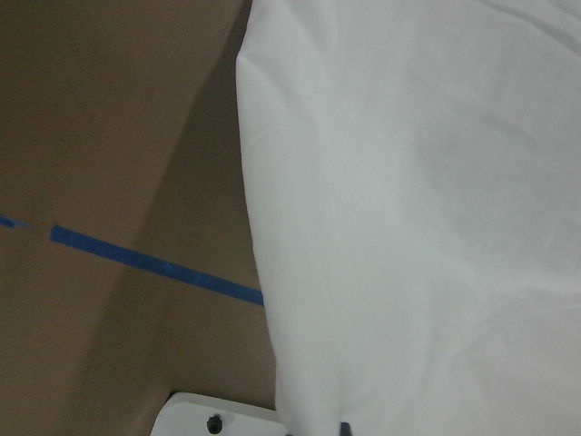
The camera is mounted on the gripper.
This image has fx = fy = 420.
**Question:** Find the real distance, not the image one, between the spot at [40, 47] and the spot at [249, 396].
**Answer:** 0.267 meters

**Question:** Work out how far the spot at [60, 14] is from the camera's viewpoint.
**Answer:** 0.248 meters

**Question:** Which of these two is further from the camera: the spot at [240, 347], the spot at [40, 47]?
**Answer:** the spot at [240, 347]

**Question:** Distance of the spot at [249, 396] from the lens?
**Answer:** 0.310 meters

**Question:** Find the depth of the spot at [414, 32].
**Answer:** 0.287 meters

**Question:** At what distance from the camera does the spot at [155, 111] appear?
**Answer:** 0.268 meters

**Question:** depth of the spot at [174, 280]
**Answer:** 0.288 meters

